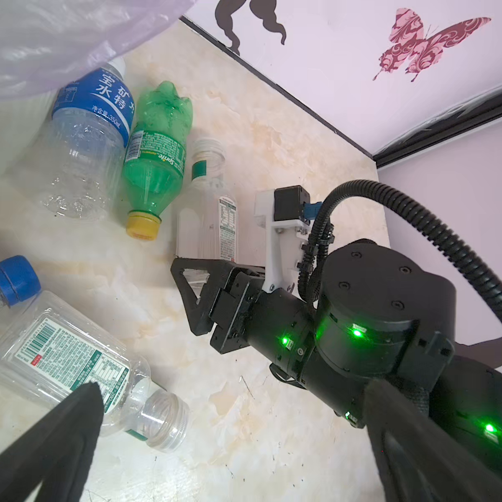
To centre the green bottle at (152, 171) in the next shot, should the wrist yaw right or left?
Left
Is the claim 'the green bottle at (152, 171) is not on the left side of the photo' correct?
No
